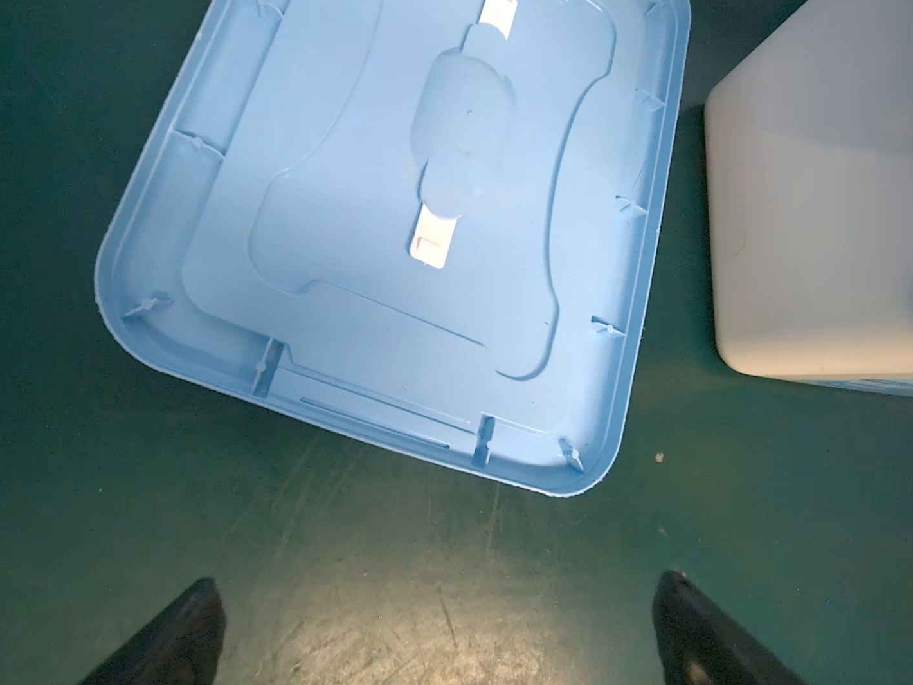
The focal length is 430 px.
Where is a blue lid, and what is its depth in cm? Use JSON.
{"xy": [377, 256], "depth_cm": 20.4}
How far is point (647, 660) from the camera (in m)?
0.227
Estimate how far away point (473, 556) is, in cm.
20.5
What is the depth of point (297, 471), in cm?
18.6
